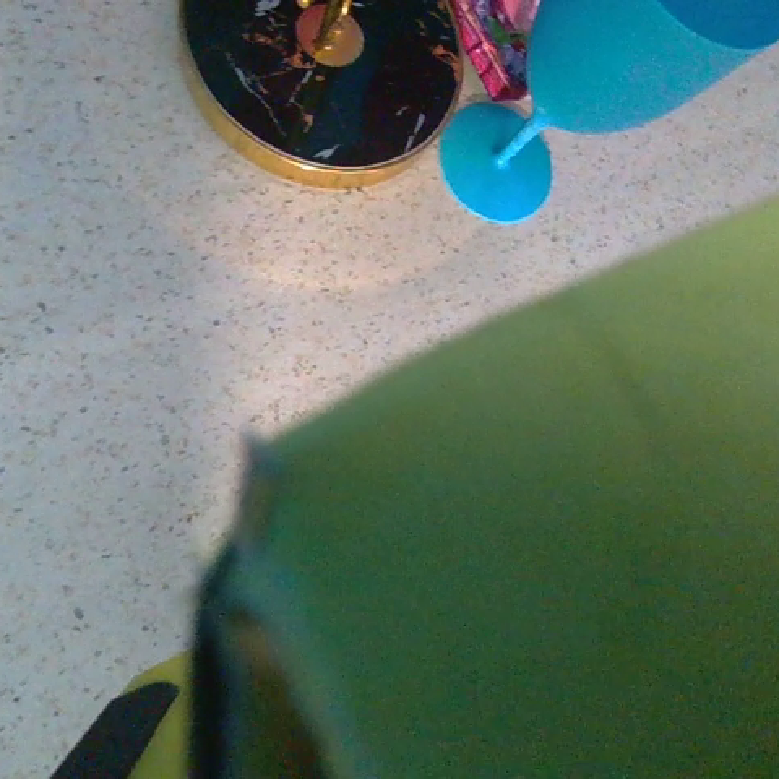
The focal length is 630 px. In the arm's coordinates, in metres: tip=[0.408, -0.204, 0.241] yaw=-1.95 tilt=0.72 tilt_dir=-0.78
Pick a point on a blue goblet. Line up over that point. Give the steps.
Blue goblet: at (614, 64)
Spot straight below the gripper: (241, 537)
Error right in the picture ≈ 0.118 m
Error up in the picture ≈ 0.179 m
Picture right, in the arm's axes = (cos(yaw), sin(yaw)) = (cos(-1.95), sin(-1.95)) = (-0.370, -0.929)
Picture up, in the arm's axes = (-sin(yaw), cos(yaw)) = (0.929, -0.370)
Move = error right * picture right + error up * picture up = 0.118 * (-0.370, -0.929) + 0.179 * (0.929, -0.370) = (0.123, -0.176) m
New position = tip + move = (0.408, -0.204) + (0.123, -0.176) = (0.531, -0.380) m
Distance to move = sqrt(0.123^2 + (-0.176)^2) = 0.215 m
Lined up to begin with (within 0.02 m)? 0.215 >= 0.02, so no
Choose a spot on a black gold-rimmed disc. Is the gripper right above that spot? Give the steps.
Black gold-rimmed disc: at (322, 125)
Spot straight below the gripper: (241, 537)
Error right in the picture ≈ 0.029 m
Error up in the picture ≈ 0.208 m
Picture right, in the arm's axes = (cos(yaw), sin(yaw)) = (cos(-1.95), sin(-1.95)) = (-0.370, -0.929)
Picture up, in the arm's axes = (-sin(yaw), cos(yaw)) = (0.929, -0.370)
Move = error right * picture right + error up * picture up = 0.029 * (-0.370, -0.929) + 0.208 * (0.929, -0.370) = (0.183, -0.104) m
New position = tip + move = (0.408, -0.204) + (0.183, -0.104) = (0.591, -0.308) m
Distance to move = sqrt(0.183^2 + (-0.104)^2) = 0.210 m
Lined up (within 0.02 m)? 0.210 >= 0.02, so no
